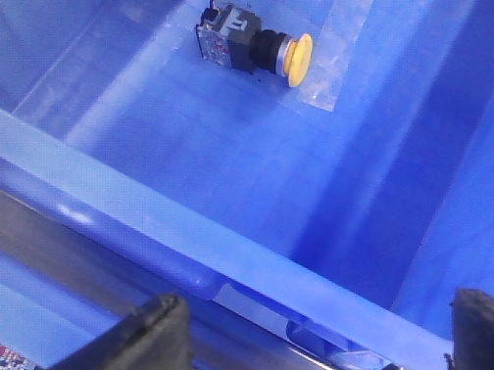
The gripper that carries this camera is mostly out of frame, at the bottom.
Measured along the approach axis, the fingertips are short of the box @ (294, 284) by 5.0 cm.
